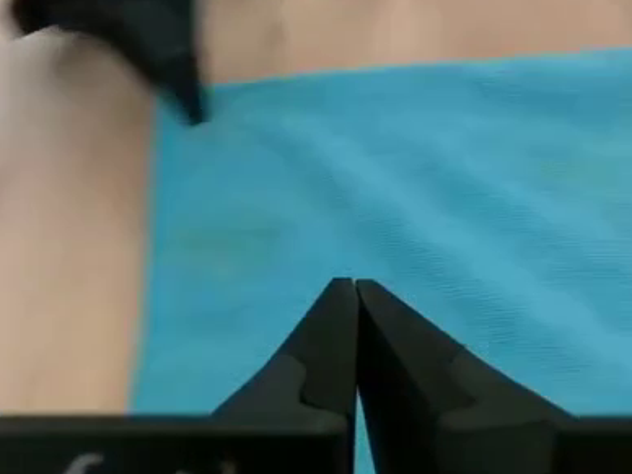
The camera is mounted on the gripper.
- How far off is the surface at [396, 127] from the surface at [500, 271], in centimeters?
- The distance is about 8.7 cm.
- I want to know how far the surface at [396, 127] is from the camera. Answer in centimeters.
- Somewhere near 26.0 cm.
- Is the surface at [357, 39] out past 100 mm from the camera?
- yes
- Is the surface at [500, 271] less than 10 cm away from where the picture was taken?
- no
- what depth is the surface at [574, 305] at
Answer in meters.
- 0.213 m.
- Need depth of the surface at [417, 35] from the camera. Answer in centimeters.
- Maybe 29.1 cm.
